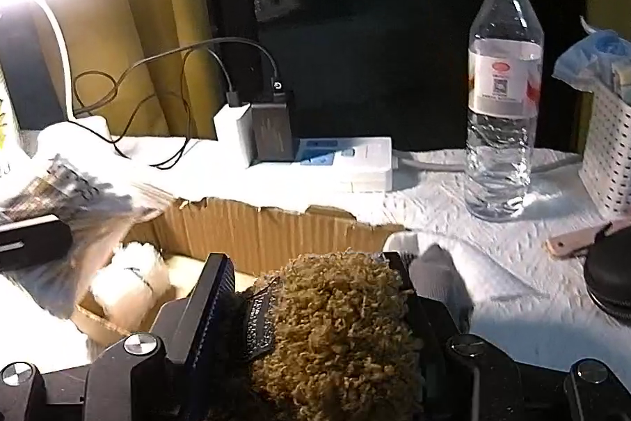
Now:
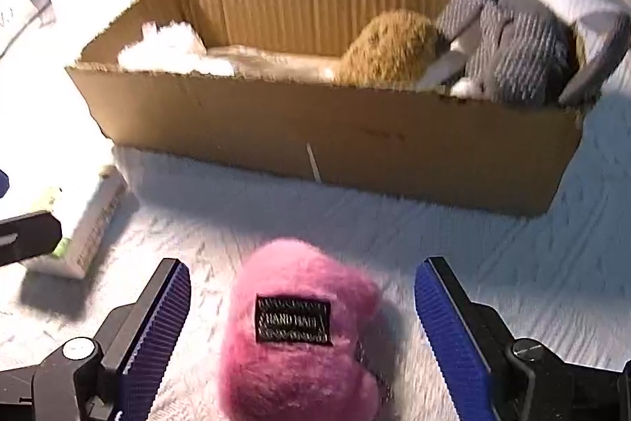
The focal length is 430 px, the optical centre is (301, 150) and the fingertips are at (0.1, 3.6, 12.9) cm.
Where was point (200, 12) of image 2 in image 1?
[166, 224]
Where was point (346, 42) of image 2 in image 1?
[287, 269]
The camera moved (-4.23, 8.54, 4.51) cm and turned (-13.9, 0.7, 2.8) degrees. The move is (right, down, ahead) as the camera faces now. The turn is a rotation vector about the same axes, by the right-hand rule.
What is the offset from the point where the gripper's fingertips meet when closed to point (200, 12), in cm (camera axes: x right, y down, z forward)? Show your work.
Same point in image 1: (166, 224)
Lens distortion: too large to triangulate
Estimated depth ≈ 30.8 cm
Right of the camera ≈ -7.7 cm
Down from the camera ≈ -10.4 cm
Offset = (right, down, depth) - fingertips = (-7.7, -10.4, 30.8) - (0.1, 3.6, 12.9) = (-7.8, -14.0, 17.9) cm
Between the fingers? no
